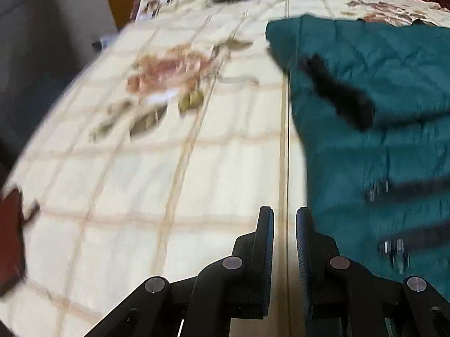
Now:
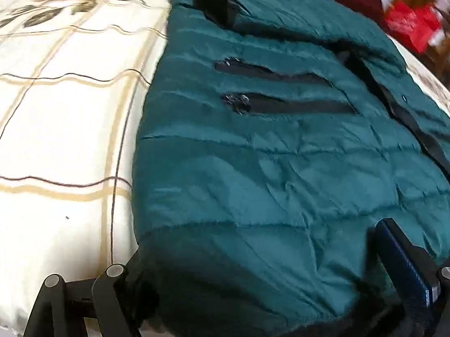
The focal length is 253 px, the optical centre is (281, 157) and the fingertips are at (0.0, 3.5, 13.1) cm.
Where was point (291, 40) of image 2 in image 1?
[429, 120]
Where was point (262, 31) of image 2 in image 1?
[401, 122]
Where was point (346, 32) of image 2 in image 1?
out of view
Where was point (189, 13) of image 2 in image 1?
[317, 108]
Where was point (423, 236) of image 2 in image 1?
out of view
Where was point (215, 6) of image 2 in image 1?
[343, 96]
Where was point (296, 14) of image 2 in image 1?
[429, 83]
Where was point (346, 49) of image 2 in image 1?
out of view
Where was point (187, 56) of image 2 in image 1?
[335, 191]
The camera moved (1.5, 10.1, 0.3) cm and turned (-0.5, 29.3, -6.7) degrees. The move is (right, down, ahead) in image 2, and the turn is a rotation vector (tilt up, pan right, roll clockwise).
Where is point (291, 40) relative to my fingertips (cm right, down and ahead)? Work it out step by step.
In image 1: (429, 120)
Lens distortion: too large to triangulate
Estimated depth ≈ 25.1 cm
Right of the camera ≈ 1.0 cm
Down from the camera ≈ -12.6 cm
From the fingertips = (right, down, depth) − fingertips = (1.0, -12.6, 25.1) − (0.0, 3.5, 13.1) = (1.0, -16.1, 12.0) cm
Between the fingers? no
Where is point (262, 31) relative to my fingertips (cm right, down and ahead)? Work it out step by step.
In image 1: (401, 122)
Lens distortion: too large to triangulate
Estimated depth ≈ 22.8 cm
Right of the camera ≈ -1.9 cm
Down from the camera ≈ -12.5 cm
From the fingertips = (right, down, depth) − fingertips = (-1.9, -12.5, 22.8) − (0.0, 3.5, 13.1) = (-1.9, -16.0, 9.7) cm
Between the fingers? no
